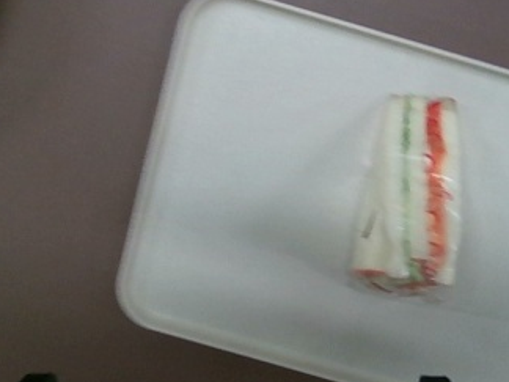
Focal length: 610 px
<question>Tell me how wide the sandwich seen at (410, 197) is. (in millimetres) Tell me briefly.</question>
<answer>For the sandwich seen at (410, 197), the width is 69 mm.</answer>
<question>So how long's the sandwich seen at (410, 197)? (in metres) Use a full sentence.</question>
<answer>A ruler laid along the sandwich seen at (410, 197) would read about 0.143 m.</answer>
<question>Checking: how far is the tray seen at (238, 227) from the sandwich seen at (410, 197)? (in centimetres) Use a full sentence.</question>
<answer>The straight-line distance between the tray seen at (238, 227) and the sandwich seen at (410, 197) is 13.2 cm.</answer>
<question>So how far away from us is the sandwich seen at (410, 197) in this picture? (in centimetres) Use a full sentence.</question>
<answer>In this image, the depth of the sandwich seen at (410, 197) is roughly 42.8 cm.</answer>
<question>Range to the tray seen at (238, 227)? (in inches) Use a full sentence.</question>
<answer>Looking through the camera, the tray seen at (238, 227) is about 18.4 in away.</answer>
